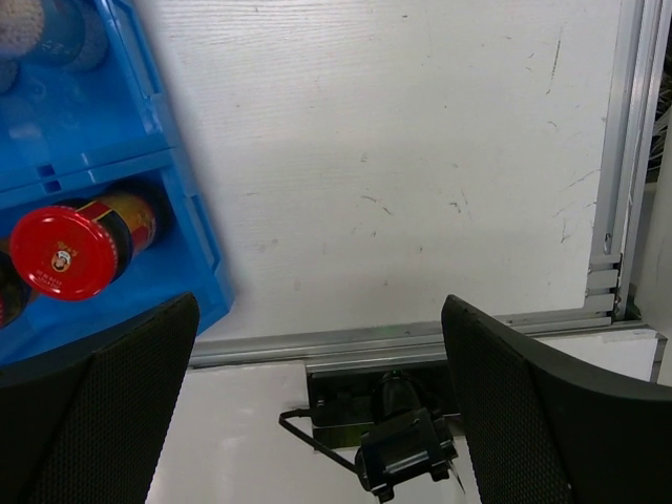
With the gripper as reference, the blue bin at [78, 131] sits to the left.
Depth-wise, along the approach, the blue bin at [78, 131] lies in front of the fingers by 0.241 m.
